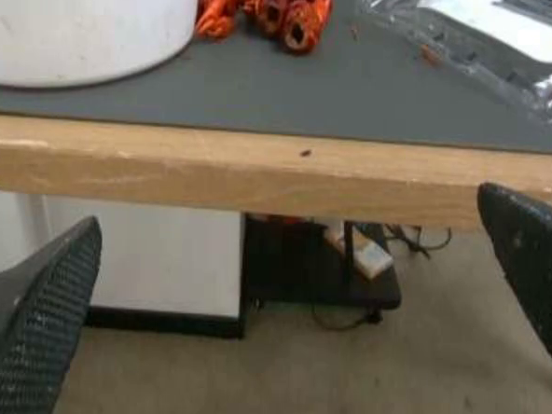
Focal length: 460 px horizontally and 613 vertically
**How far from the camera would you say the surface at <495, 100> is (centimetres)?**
30.2

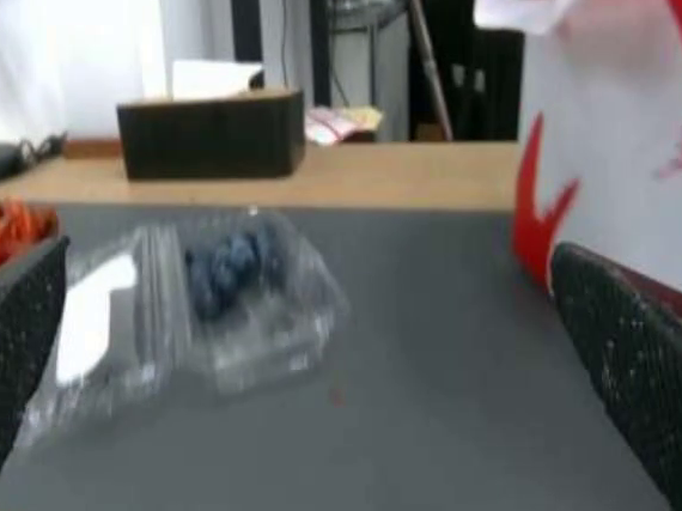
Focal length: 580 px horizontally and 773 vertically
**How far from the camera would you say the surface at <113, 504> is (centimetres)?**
27.9

